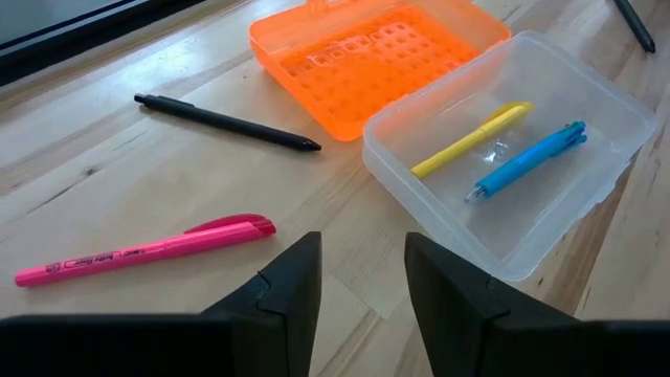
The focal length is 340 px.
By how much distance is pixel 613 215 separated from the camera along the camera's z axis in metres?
0.255

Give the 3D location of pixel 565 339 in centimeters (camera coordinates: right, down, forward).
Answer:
(2.8, 1.8, 4.1)

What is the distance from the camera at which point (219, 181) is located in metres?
0.229

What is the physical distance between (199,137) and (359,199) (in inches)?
4.91

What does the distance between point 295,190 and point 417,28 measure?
8.74 inches

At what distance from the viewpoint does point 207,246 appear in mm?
198

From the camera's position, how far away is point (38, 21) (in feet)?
0.904

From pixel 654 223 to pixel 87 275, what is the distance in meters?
0.388

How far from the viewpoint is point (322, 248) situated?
213mm

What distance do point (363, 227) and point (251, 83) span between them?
0.156 m

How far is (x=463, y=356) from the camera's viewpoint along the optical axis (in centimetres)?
6.7

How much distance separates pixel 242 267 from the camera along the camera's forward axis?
0.657 feet

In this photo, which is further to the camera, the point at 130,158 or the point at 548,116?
the point at 548,116

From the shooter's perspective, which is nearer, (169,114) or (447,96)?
(169,114)

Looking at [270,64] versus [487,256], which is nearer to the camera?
[487,256]

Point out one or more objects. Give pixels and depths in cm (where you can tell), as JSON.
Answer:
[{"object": "pink highlighter", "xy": [147, 250], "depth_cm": 19.0}, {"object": "black pen", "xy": [225, 123], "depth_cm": 24.9}, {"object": "clear supply box", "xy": [513, 157]}, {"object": "yellow pen", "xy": [472, 140], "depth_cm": 26.6}, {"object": "orange lid", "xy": [379, 62], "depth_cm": 30.9}]

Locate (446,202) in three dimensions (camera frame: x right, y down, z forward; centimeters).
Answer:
(7.8, 0.8, 24.2)

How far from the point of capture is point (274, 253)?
8.15 inches
